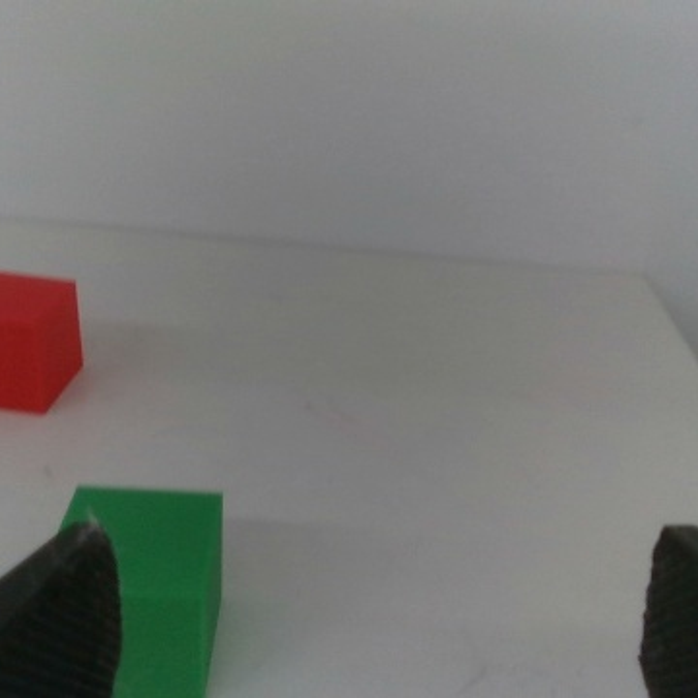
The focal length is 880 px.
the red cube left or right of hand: left
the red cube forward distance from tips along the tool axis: 0.28m
